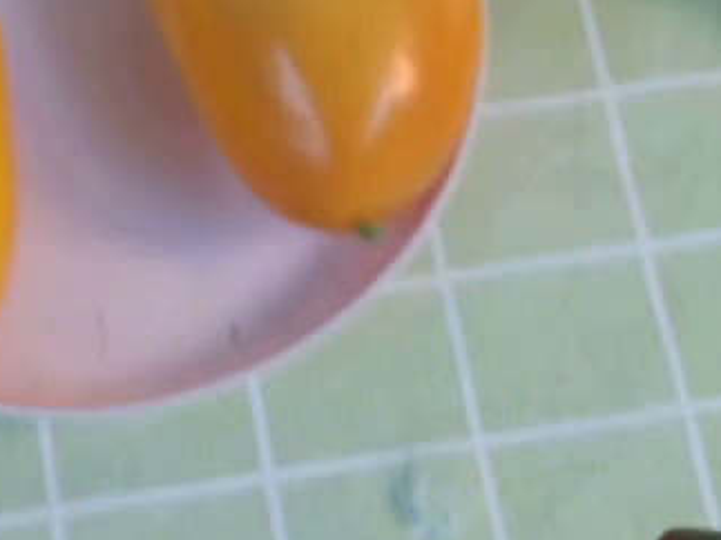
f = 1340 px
Q: what depth is the plate at (88, 244) at
A: 32.5 centimeters or so.
Q: Depth to point (293, 514), please.
A: 31.0 centimeters or so.
Q: Estimate the camera's range to point (650, 188).
A: I'd say 34.8 centimeters.
